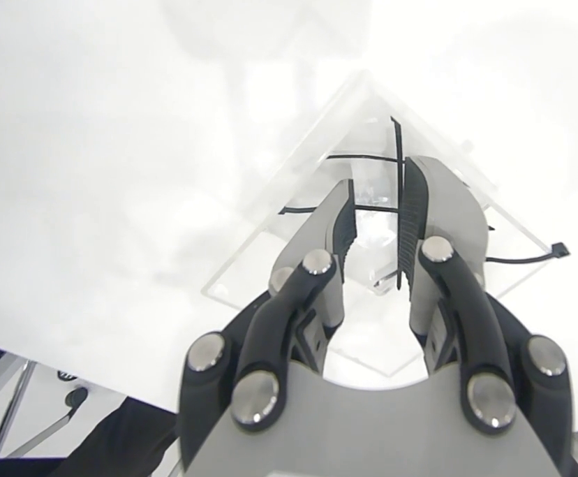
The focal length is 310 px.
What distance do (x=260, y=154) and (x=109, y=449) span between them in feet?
2.801

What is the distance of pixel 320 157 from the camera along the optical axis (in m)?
0.134

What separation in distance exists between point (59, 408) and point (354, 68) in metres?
1.975

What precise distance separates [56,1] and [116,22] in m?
0.018

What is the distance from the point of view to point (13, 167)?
16.1 cm

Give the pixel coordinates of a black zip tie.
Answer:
(398, 151)

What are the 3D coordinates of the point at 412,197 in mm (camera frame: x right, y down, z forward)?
(44, -14, 104)

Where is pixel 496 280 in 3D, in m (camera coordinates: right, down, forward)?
(0.120, 0.026, 0.164)

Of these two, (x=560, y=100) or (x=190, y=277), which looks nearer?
(x=560, y=100)

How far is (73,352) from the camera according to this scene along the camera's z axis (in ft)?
0.790

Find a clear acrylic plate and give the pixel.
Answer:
(267, 243)

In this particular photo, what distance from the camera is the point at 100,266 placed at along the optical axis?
0.193m

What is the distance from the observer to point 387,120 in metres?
0.117

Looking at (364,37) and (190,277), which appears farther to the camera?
(190,277)

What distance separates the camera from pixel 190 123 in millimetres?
134

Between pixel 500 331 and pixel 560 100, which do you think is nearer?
pixel 500 331

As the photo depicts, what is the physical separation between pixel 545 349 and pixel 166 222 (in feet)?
0.519

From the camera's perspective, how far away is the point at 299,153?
5.28 inches

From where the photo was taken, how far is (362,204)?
146mm
